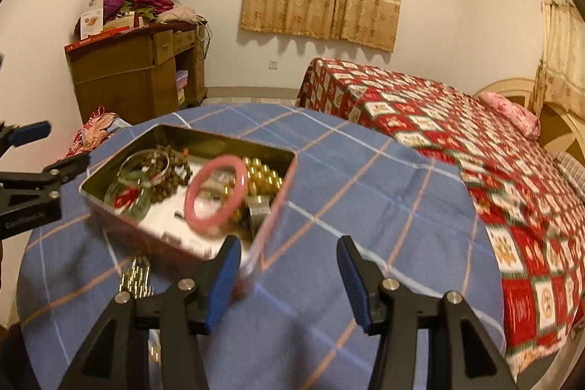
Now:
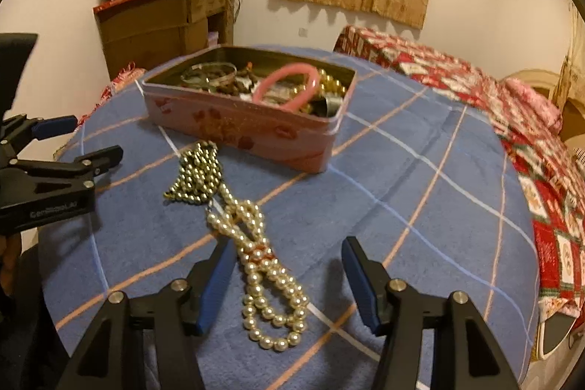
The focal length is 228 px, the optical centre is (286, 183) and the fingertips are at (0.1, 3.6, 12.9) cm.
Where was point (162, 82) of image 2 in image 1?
[96, 189]
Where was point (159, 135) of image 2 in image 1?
[103, 241]
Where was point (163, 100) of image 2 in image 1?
[99, 211]
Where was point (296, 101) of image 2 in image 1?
[226, 208]
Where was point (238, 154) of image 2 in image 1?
[169, 273]
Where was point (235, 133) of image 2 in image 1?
[162, 257]
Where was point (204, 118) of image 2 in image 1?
[133, 240]
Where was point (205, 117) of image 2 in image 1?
[133, 240]
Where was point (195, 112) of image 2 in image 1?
[125, 233]
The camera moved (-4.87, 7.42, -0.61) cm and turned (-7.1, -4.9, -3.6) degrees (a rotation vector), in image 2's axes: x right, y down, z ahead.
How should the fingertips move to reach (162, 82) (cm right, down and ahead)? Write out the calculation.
Same point in image 1: (96, 189)
Lens distortion: too large to triangulate
Estimated depth ~ 21.0 cm
Right of the camera ~ -13.9 cm
Down from the camera ~ -11.3 cm
Offset = (right, down, depth) - fingertips = (-13.9, -11.3, 21.0) - (0.1, 3.6, 12.9) = (-14.0, -14.9, 8.1) cm
Between the fingers? no
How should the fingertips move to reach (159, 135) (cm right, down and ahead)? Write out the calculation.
Same point in image 1: (103, 241)
Lens distortion: too large to triangulate
Estimated depth ~ 19.8 cm
Right of the camera ~ -12.6 cm
Down from the camera ~ -4.7 cm
Offset = (right, down, depth) - fingertips = (-12.6, -4.7, 19.8) - (0.1, 3.6, 12.9) = (-12.7, -8.3, 6.9) cm
Between the fingers? no
